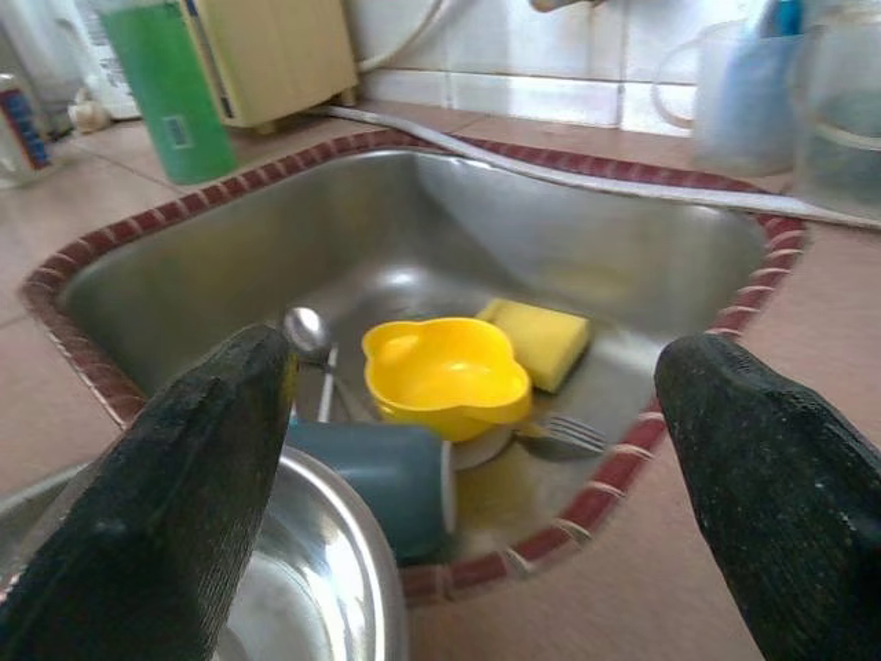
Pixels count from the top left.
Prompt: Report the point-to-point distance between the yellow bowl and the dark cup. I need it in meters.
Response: 0.134 m

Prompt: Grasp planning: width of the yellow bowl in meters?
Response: 0.112 m

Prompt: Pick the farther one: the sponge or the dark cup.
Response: The sponge

